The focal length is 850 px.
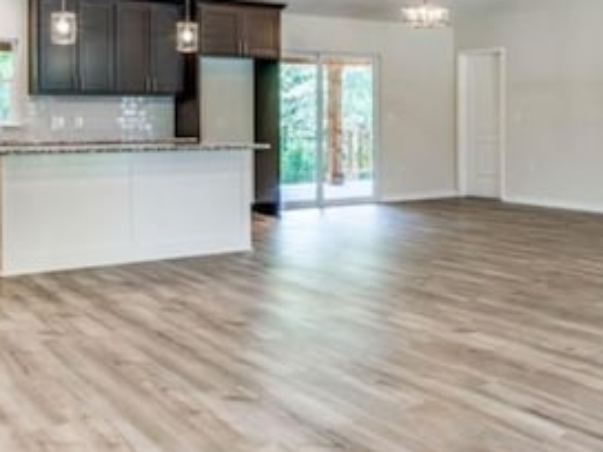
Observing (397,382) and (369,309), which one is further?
(369,309)

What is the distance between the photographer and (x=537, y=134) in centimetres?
1043

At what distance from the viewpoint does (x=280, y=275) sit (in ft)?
21.2

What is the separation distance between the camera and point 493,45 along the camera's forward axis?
1089 centimetres

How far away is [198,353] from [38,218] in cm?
282

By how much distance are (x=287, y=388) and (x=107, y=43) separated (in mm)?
6221

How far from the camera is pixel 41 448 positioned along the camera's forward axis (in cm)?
334

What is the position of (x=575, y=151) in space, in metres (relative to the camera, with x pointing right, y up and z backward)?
(3.30, 0.88, -9.93)

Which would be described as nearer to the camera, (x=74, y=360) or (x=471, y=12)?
(x=74, y=360)

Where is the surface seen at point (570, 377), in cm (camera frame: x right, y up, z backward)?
(122, -68, -384)

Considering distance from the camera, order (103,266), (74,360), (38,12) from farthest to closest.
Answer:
1. (38,12)
2. (103,266)
3. (74,360)

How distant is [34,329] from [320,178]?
244 inches

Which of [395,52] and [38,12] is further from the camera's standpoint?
[395,52]

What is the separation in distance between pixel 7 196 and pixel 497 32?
6.70 metres

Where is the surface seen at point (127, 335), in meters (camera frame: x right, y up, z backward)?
(-0.92, -0.57, -4.88)

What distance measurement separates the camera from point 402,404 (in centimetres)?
361

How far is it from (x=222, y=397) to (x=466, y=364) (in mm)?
1153

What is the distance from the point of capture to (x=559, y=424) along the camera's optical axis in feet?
10.8

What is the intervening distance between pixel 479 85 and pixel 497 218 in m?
2.77

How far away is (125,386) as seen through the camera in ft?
13.1

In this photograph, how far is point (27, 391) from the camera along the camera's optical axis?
400 cm

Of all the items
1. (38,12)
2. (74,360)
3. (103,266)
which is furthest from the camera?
(38,12)

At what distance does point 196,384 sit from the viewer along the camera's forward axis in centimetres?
400
